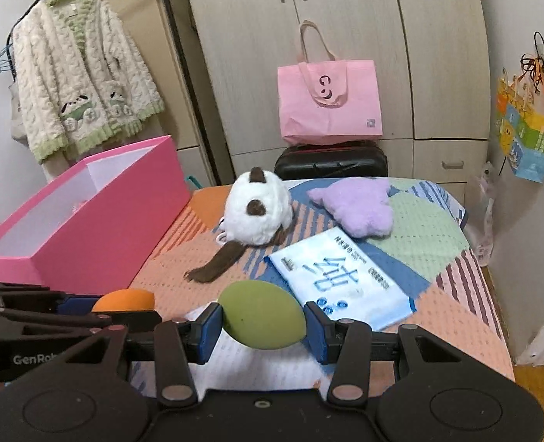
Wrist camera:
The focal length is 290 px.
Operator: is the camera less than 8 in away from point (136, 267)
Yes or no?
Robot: no
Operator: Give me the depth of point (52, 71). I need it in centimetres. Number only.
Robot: 64.3
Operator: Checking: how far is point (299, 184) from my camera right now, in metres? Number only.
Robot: 0.429
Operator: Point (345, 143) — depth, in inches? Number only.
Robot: 35.3
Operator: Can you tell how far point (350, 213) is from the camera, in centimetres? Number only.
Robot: 28.3
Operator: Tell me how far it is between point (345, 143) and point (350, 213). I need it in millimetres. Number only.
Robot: 680
